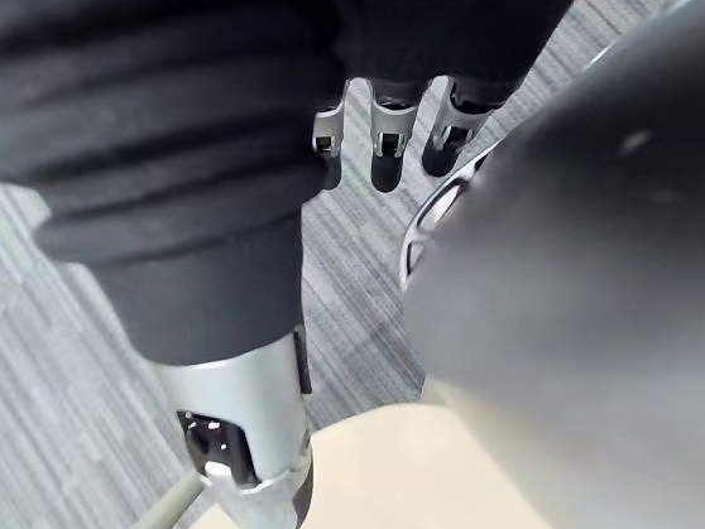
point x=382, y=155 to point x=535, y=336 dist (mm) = 137
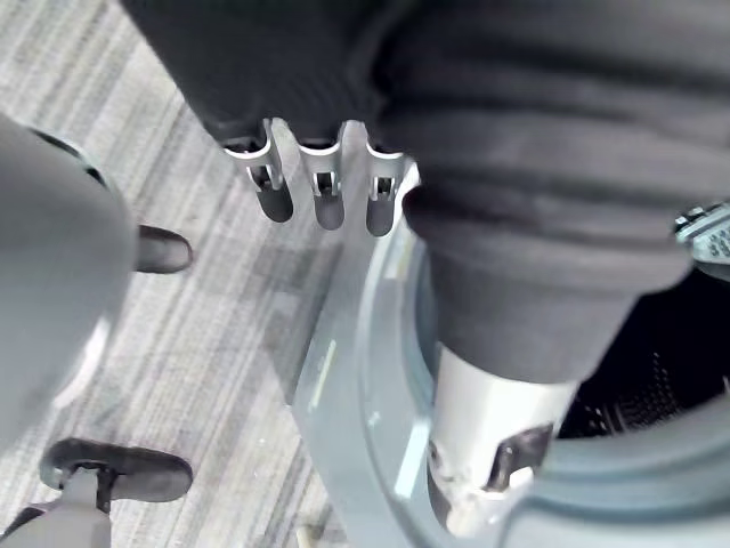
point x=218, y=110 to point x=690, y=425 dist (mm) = 229
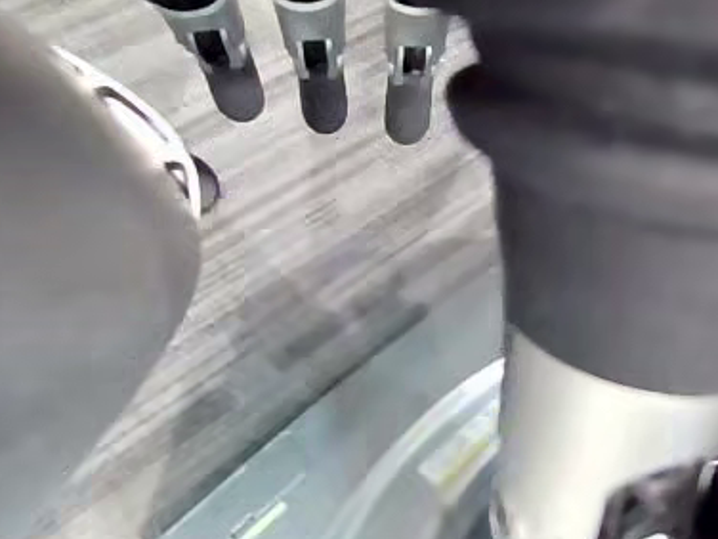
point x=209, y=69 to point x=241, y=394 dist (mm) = 490
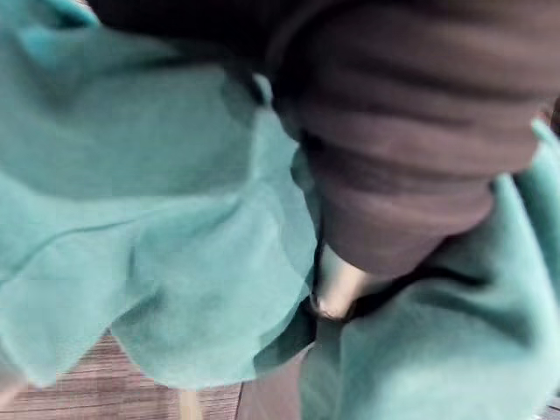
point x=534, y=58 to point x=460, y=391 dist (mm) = 70
